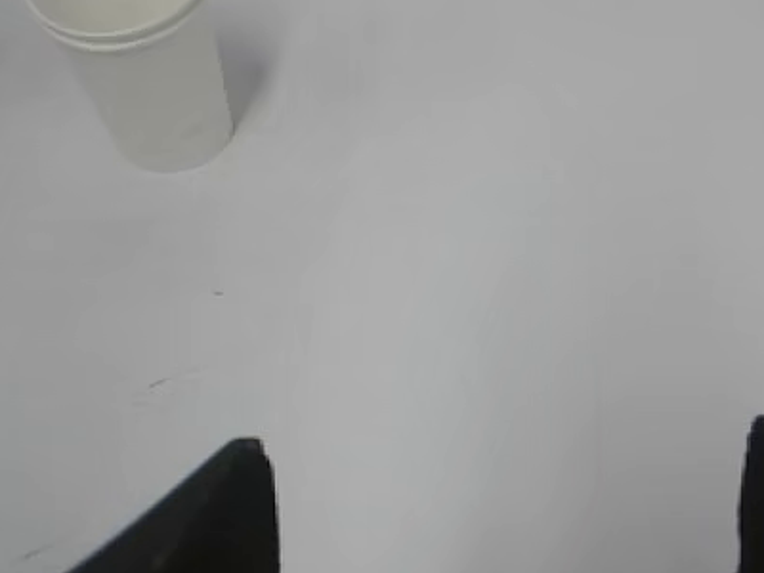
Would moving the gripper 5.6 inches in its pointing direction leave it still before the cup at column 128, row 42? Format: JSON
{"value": true}
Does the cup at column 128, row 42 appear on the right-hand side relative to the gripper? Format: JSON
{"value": false}
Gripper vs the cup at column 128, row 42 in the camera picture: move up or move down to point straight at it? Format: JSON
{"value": "up"}
